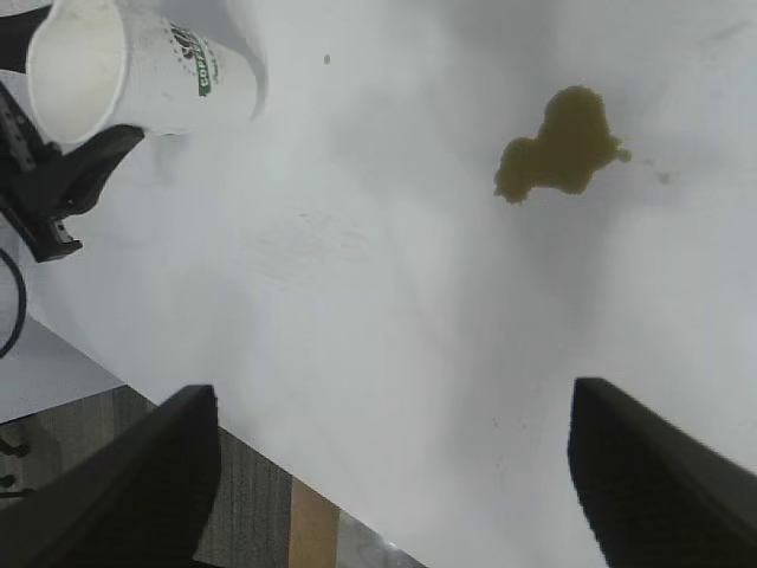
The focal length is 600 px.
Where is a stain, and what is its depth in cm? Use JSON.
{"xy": [558, 144], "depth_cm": 30.7}
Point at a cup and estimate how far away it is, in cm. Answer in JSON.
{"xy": [131, 77], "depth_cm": 31.4}
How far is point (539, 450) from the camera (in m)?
0.341
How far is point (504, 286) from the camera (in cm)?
34.2
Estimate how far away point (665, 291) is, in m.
0.290
